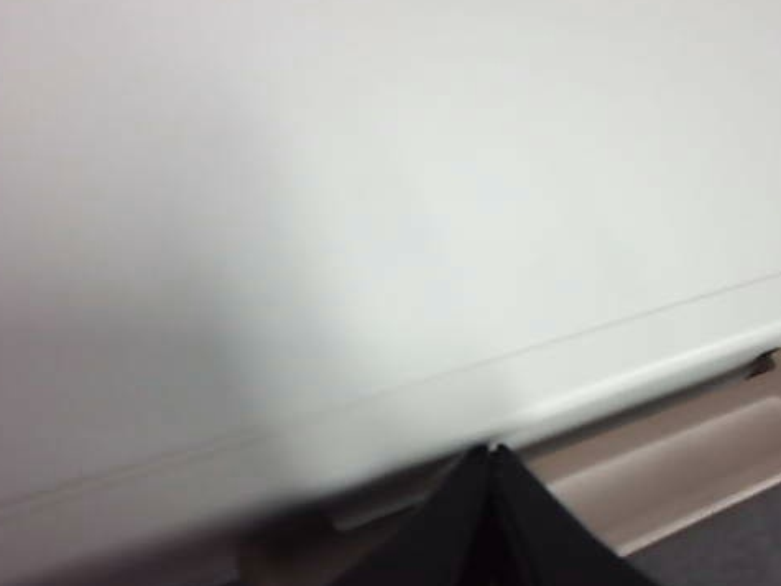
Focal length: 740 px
The handle on the left side of the tool?
Answer: No
Determine if the end effector, advanced 7.1 centimetres along its pointing direction, would still be short of the handle.
Answer: No
